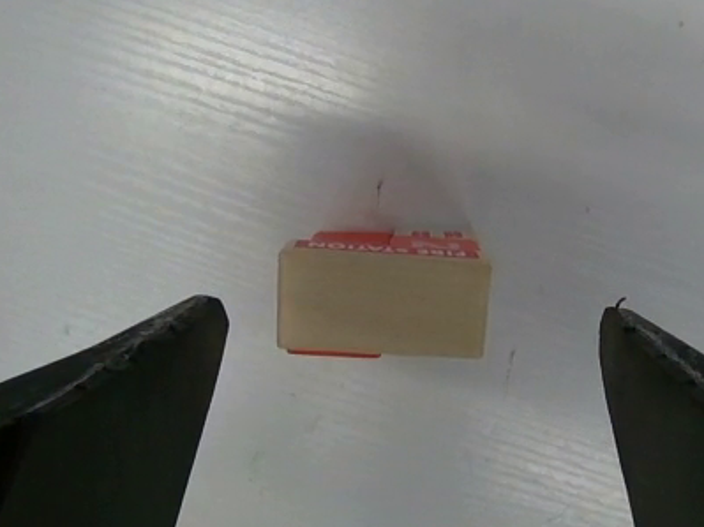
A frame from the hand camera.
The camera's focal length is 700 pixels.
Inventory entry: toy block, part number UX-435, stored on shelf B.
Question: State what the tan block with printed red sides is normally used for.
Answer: It is normally used as a toy for building and pretend play.

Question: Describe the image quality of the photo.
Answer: Slightly soft and grainy

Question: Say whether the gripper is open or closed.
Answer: Open

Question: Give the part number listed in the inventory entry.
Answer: UX-435

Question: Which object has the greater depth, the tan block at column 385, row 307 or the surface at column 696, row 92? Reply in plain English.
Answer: That's the surface at column 696, row 92.

